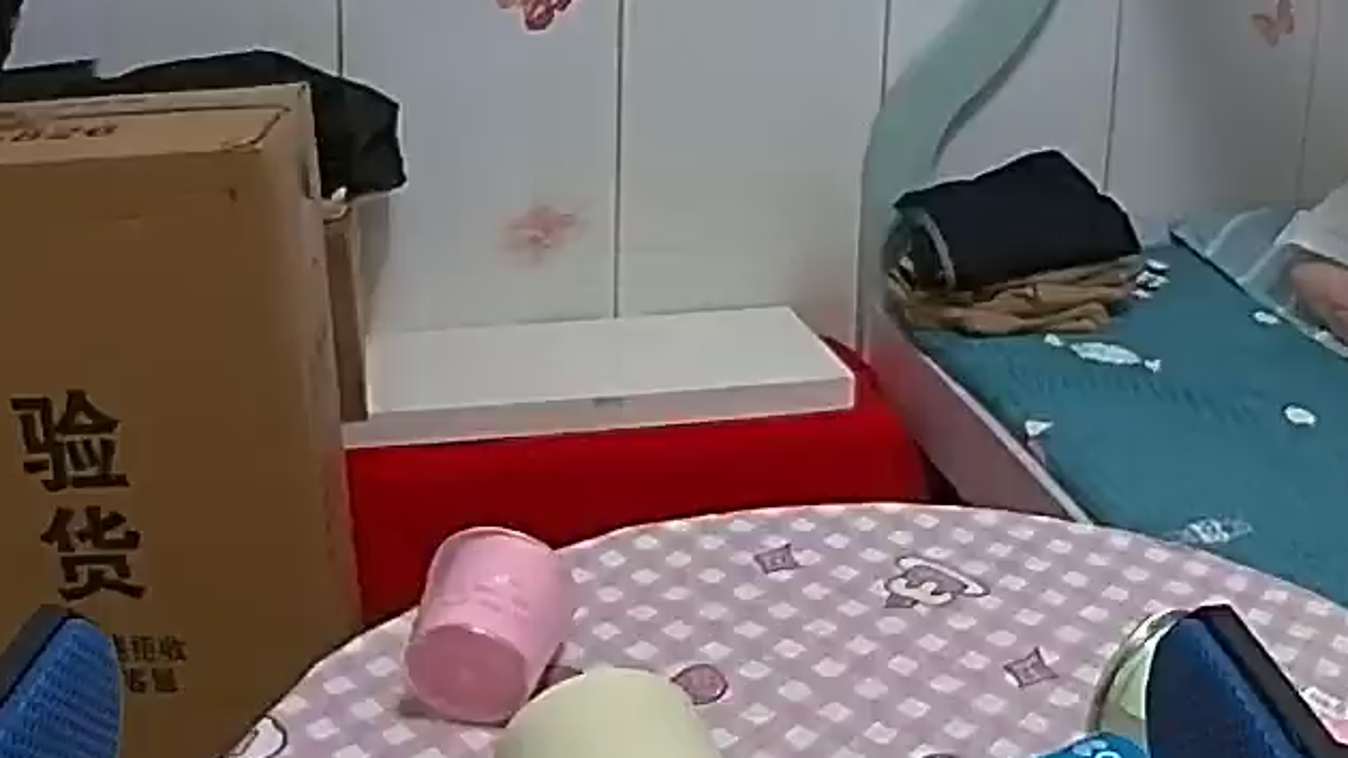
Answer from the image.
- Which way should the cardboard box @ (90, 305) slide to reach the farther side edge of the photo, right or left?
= right
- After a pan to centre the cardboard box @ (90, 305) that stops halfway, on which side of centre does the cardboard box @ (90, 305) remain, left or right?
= left
